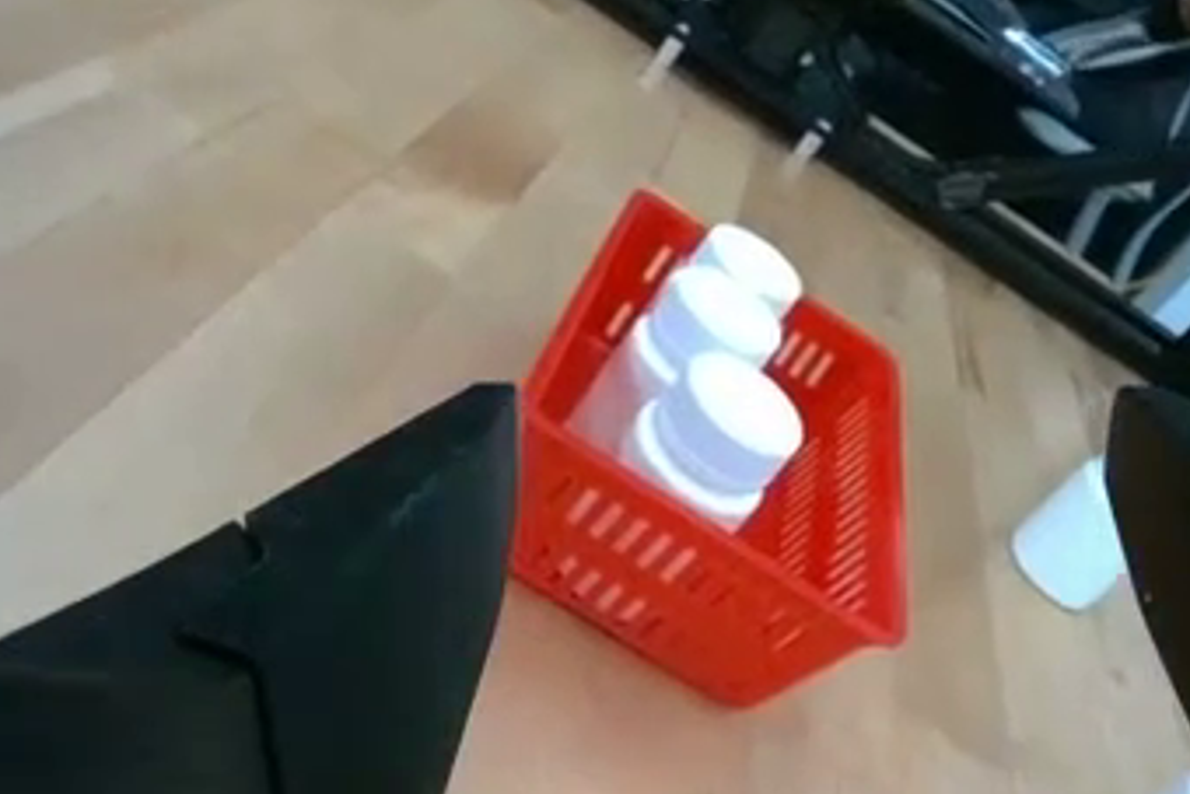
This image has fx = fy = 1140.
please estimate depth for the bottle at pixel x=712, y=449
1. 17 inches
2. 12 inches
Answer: 2
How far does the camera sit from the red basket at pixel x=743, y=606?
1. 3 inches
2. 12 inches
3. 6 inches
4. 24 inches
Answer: 2
